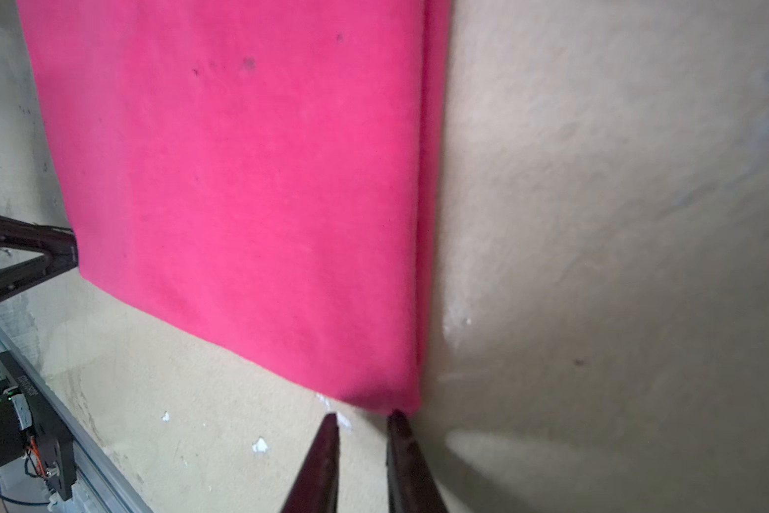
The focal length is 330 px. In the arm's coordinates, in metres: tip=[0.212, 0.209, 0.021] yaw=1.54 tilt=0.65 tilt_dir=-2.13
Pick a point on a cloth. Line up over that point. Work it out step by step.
Cloth: at (239, 81)
Spot straight below the gripper: (374, 422)
Error right in the image ≈ -0.032 m
Error up in the image ≈ 0.091 m
Image right, in the arm's axes = (cos(yaw), sin(yaw)) = (cos(1.54), sin(1.54)) = (0.031, 1.000)
Image up, in the arm's axes = (-sin(yaw), cos(yaw)) = (-1.000, 0.031)
Move = error right × image right + error up × image up = -0.032 × (0.031, 1.000) + 0.091 × (-1.000, 0.031) = (-0.092, -0.029) m
New position = tip + move = (0.212, 0.209) + (-0.092, -0.029) = (0.120, 0.180) m
Distance to move = √((-0.092)² + (-0.029)²) = 0.096 m
Lined up before moving (within 0.02 m)? 0.096 ≥ 0.02, so no
